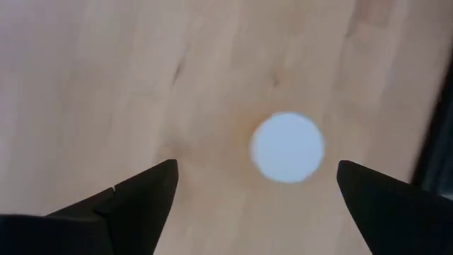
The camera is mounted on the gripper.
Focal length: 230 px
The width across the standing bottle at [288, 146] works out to 2 in.
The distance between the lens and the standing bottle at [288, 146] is 6 in.
